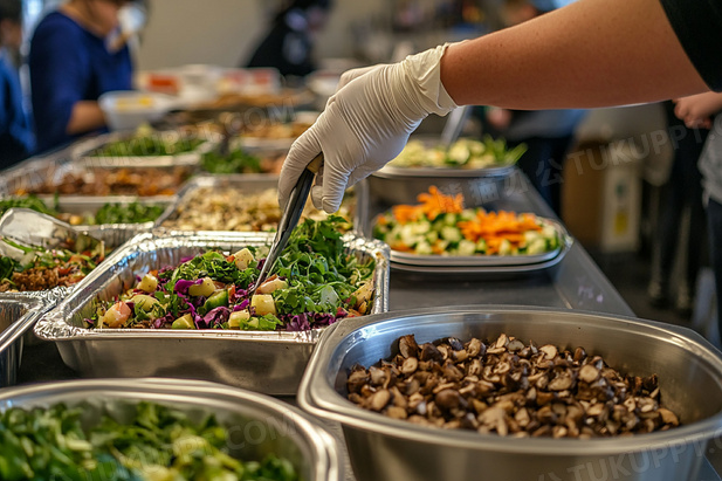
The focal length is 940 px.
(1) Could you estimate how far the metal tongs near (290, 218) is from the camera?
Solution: approximately 86.0 cm
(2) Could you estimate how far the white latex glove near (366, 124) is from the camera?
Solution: approximately 82.2 cm
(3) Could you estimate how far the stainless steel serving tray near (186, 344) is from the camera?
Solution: approximately 74.4 cm
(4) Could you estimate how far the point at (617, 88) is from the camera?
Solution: approximately 66.6 cm
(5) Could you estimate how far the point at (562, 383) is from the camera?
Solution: approximately 66.2 cm
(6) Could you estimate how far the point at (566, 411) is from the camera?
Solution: approximately 63.9 cm
